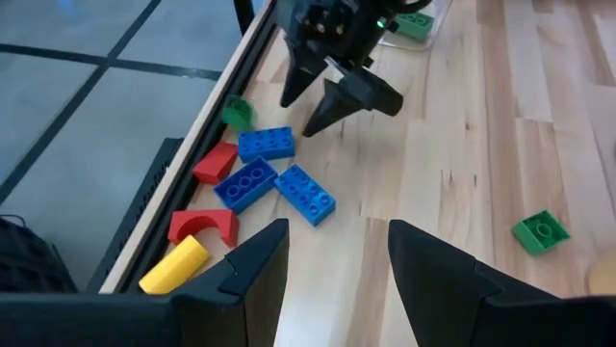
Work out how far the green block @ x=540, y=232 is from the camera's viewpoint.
30.2 centimetres
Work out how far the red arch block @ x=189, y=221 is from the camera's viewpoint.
30.7 centimetres
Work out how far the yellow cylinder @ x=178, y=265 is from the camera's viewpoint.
28.7 centimetres
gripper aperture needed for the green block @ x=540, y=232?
3.8 centimetres
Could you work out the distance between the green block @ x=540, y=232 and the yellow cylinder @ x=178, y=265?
34.9 centimetres
